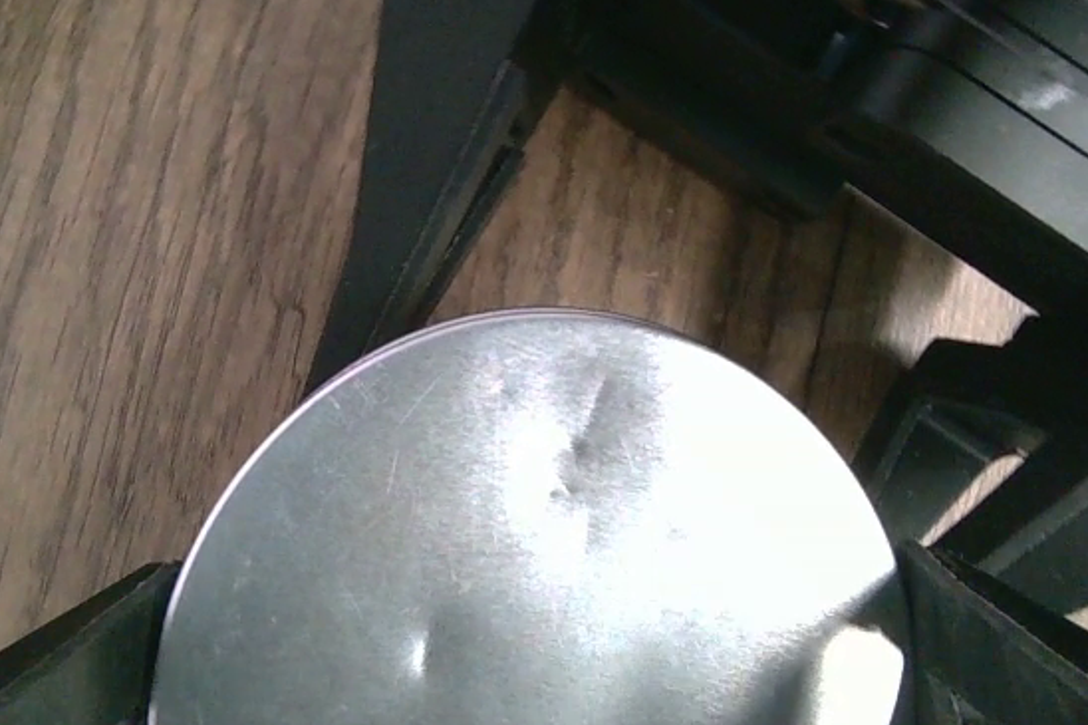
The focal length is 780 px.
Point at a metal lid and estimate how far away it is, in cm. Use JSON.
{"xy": [533, 571], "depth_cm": 8.2}
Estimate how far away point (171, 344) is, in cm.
14.8
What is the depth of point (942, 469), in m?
0.127
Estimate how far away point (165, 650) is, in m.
0.077
